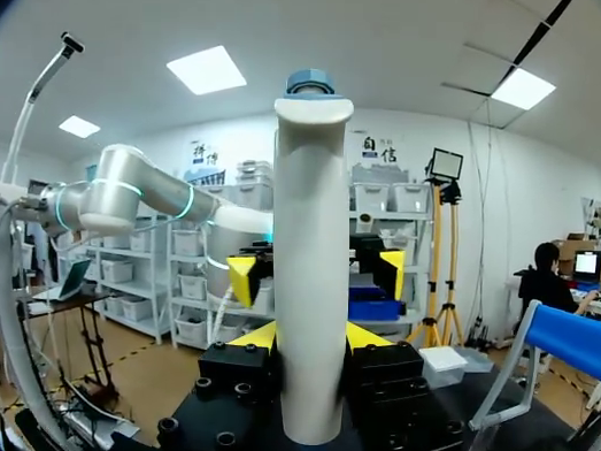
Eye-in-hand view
What's the range from the camera to the spot at column 414, row 96? Tell me briefly.
Answer:
Roughly 2.03 m.
What's the range from the camera to the spot at column 486, row 165? Tell me briefly.
Answer:
Roughly 2.15 m.
What's the range from the camera to the spot at column 202, row 52? Tell me briefly.
Answer:
Roughly 1.50 m.
What's the range from the camera to the spot at column 161, row 177? Tell me briefly.
Answer:
Roughly 0.51 m.
What's the range from the camera to the spot at column 508, row 275? Tell me briefly.
Answer:
Roughly 1.99 m.
